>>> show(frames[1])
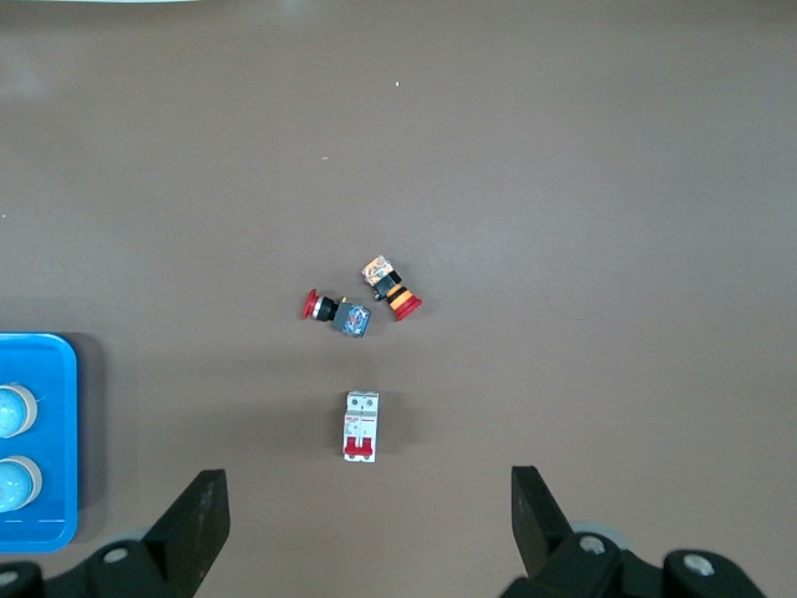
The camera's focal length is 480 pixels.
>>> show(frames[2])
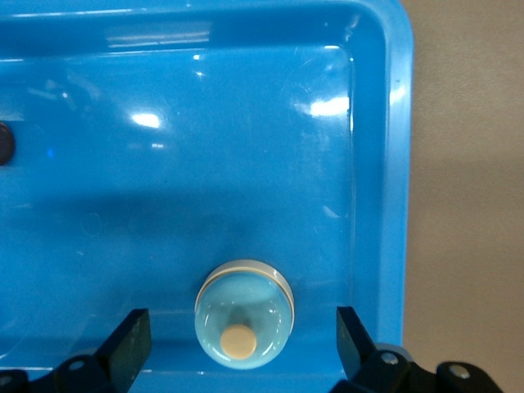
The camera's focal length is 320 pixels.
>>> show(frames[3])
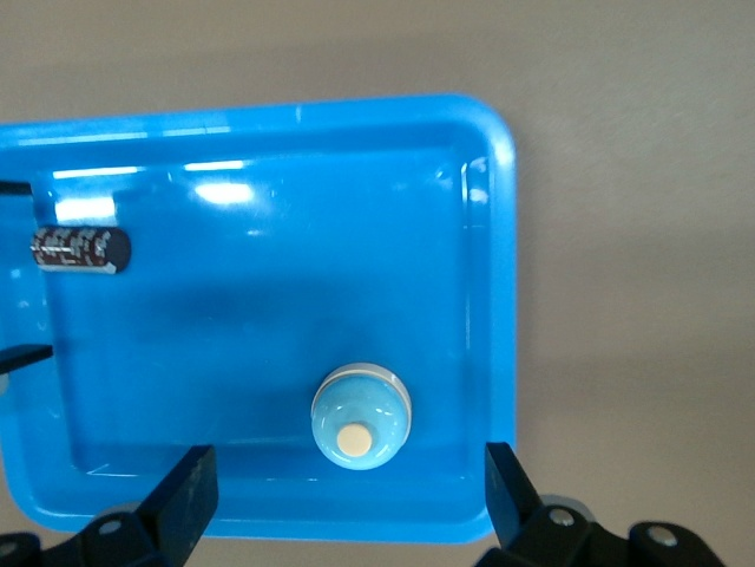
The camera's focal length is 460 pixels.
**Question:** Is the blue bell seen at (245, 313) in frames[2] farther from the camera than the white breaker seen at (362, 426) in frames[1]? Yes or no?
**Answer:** no

